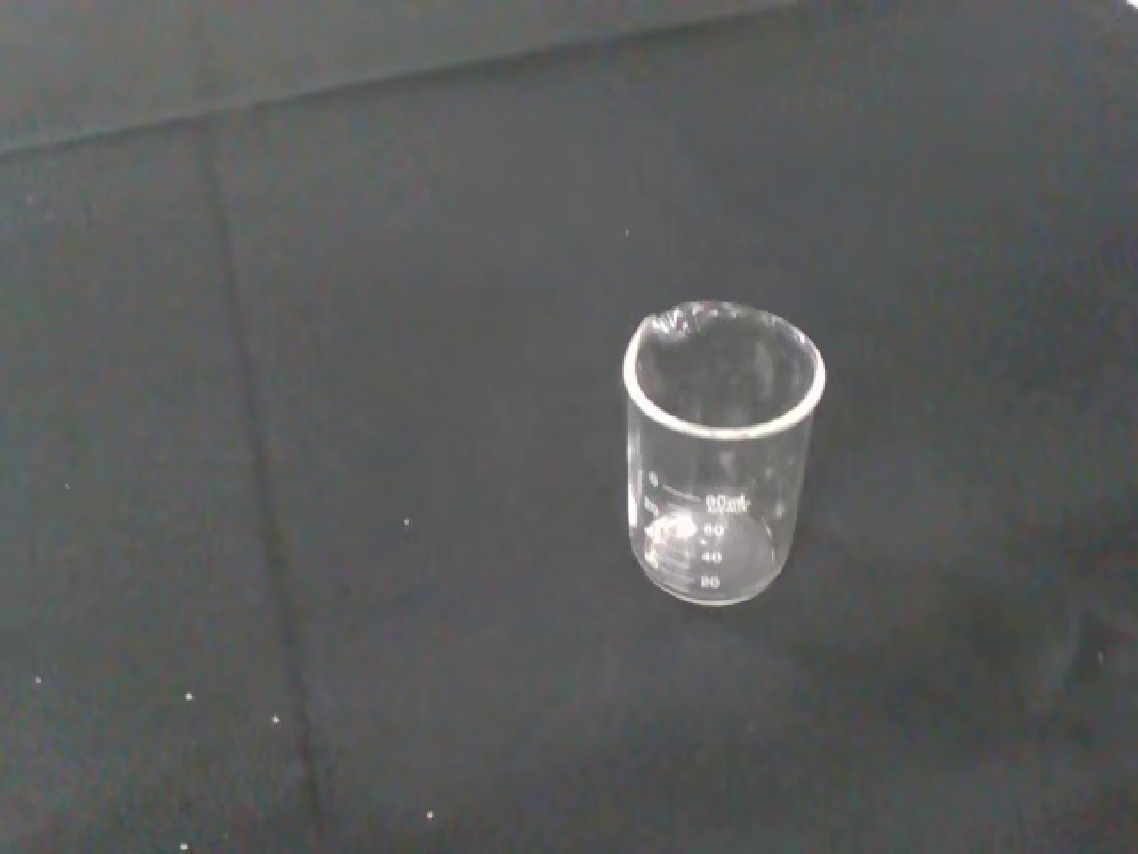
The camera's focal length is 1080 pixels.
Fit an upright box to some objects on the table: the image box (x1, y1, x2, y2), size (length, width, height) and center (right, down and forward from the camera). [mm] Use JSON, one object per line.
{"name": "clear glass beaker", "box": [624, 301, 825, 605], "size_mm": [50, 49, 77], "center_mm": [42, 10, 313]}

